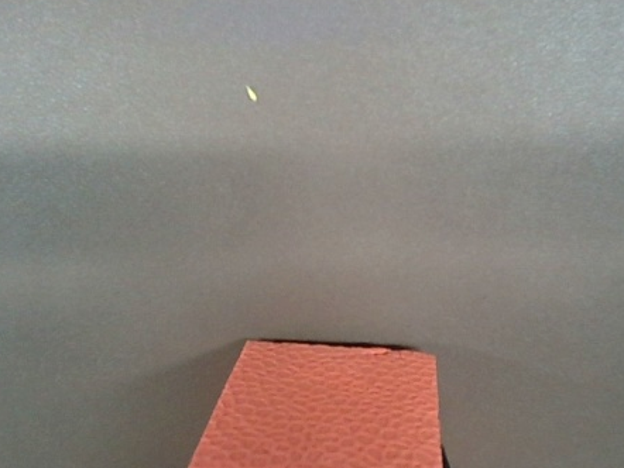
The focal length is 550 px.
> I wonder if point (92,95) is further away from the camera than point (407,443).
yes
> What distance is point (253,154) from the camera at? [meters] Roughly is fine. Number only.
0.17
> What depth would a depth sensor at the camera report for point (136,217)? [meters] Roughly is fine. Number only.
0.17
> Need depth of point (493,398) from the camera. [meters] Roughly is fine. Number only.
0.18
> Report the depth value at point (281,41). [meters] Roughly is fine. Number only.
0.16
> Please report the distance between the lens and point (198,399). [meters] Roughly is fine. Number only.
0.18
